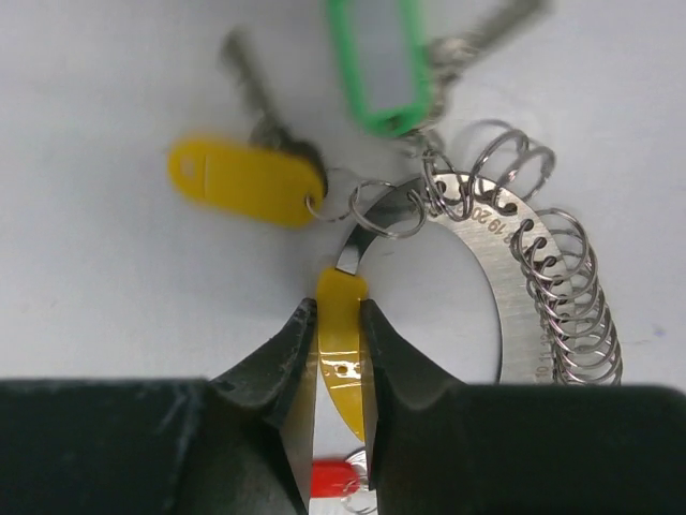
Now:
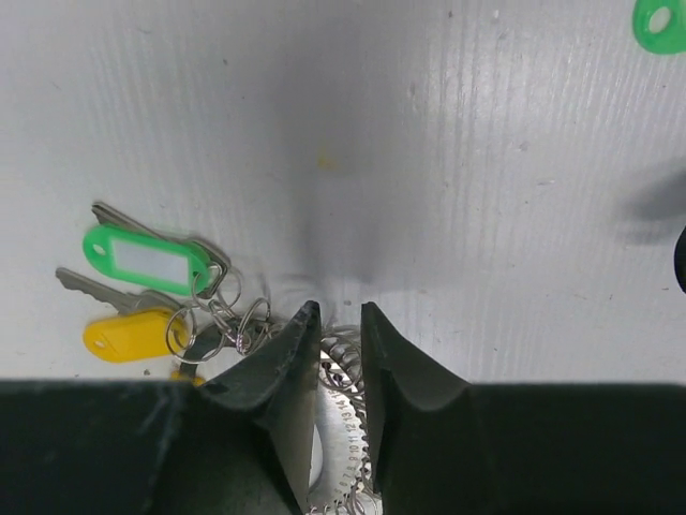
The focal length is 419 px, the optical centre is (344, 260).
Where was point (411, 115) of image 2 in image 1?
out of view
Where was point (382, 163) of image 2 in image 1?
out of view
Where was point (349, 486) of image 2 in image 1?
hidden
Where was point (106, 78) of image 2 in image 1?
out of view
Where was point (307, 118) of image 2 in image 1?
out of view
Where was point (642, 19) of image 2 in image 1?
out of view
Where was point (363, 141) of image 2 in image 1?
out of view
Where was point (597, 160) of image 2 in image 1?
out of view
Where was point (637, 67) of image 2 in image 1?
out of view
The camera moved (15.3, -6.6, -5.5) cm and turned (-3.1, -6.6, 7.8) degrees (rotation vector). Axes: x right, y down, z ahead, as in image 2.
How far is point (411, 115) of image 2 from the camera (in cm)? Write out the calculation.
Same point in image 1: out of view, so can't triangulate
Estimated depth ≈ 12.7 cm
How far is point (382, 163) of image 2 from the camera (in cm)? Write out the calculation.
Same point in image 1: out of view, so can't triangulate
Estimated depth ≈ 13.5 cm
